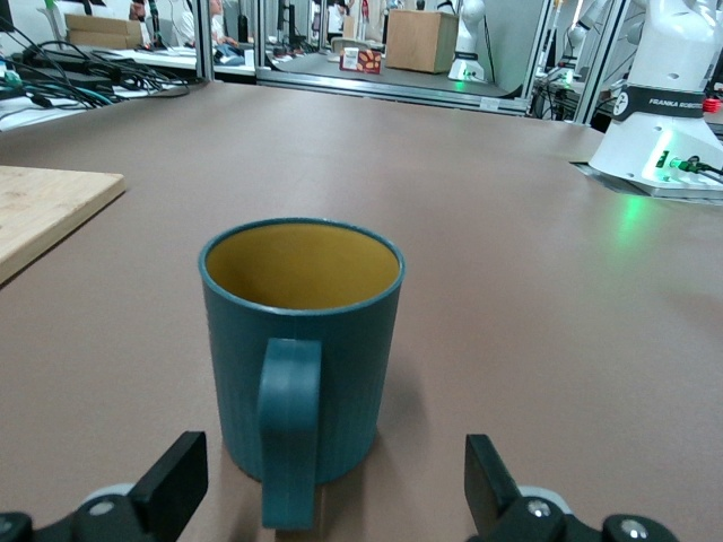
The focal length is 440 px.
- Would you say the handle is closer to the viewer than the cup, or farther from the viewer?
- closer
- Is the cup wider than 20 centimetres in width? (Y/N)
- N
